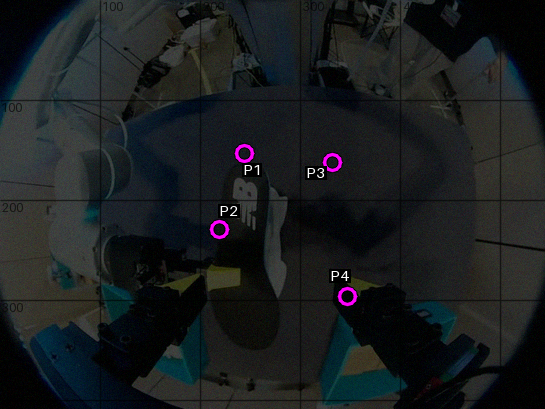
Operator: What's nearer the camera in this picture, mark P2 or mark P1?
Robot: mark P2
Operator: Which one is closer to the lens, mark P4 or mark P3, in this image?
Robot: mark P4
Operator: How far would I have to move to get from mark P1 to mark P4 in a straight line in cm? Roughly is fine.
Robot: 43 centimetres
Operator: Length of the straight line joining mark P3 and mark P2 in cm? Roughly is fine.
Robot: 34 centimetres
